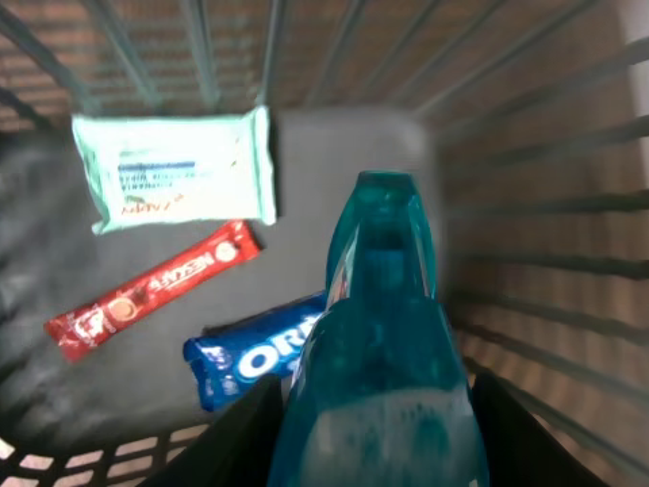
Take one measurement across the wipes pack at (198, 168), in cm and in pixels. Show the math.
Actual size ~ 12.4 cm
Edge pixels: (87, 175), (270, 164)
Size in the image = sqrt((270 - 87)**2 + (175 - 164)**2) = 183 px
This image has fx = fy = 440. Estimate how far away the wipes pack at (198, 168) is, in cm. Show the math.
Distance from the camera = focal length * actual size / size in the image = 440 * 12.4 / 183 = 29.8 cm
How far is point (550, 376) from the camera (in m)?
0.280
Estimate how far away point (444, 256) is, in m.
0.394
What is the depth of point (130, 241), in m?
0.329
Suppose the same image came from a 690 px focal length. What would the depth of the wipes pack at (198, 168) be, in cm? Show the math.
Distance from the camera = focal length * actual size / size in the image = 690 * 12.4 / 183 = 46.8 cm
